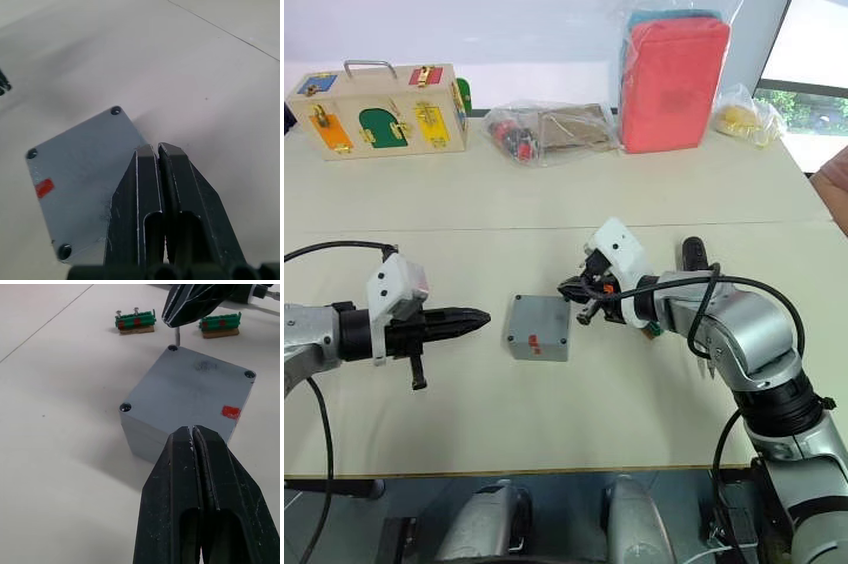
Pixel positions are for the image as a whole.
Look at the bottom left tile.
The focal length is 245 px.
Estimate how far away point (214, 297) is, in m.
0.155
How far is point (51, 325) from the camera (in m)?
0.312
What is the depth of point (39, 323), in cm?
31.6
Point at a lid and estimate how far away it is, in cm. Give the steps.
Position in the image: (195, 388)
Edges: (140, 382), (238, 419)
Span in the image = sqrt((238 - 140)^2 + (419 - 382)^2) = 105 px
Physical span: about 7.1 cm
Depth = focal length * physical span / span in the image = 245 * 7.1 / 105 = 16.6 cm
